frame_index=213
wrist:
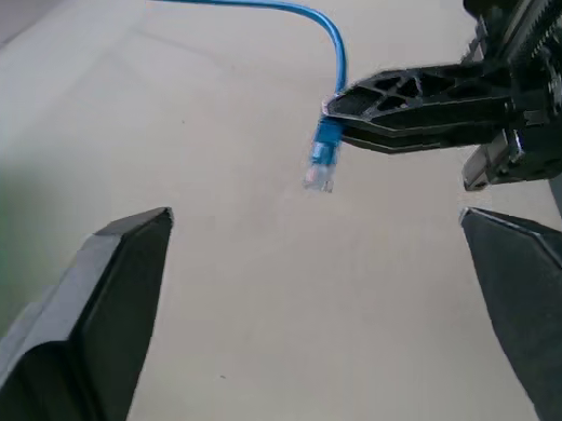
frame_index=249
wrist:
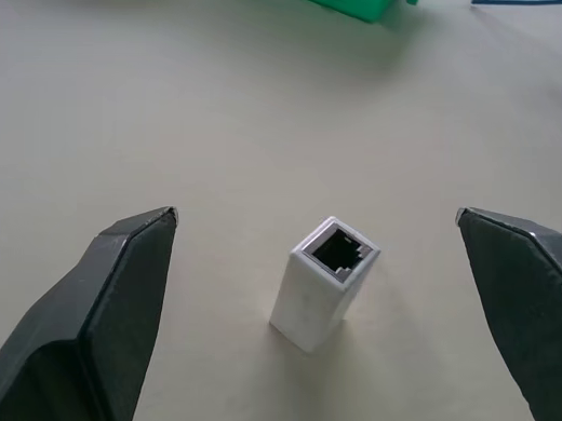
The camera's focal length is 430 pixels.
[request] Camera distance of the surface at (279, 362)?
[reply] 0.128 metres
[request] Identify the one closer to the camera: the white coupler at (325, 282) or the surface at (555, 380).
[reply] the surface at (555, 380)
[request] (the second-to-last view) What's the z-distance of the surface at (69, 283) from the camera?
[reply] 0.068 metres
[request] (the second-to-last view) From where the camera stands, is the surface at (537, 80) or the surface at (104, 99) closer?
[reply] the surface at (537, 80)
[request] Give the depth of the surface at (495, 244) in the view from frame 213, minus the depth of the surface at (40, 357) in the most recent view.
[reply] 0.033 metres
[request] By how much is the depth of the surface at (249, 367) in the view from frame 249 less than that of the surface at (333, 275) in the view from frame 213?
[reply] 0.094 metres
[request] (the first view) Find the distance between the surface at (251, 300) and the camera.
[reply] 0.202 metres
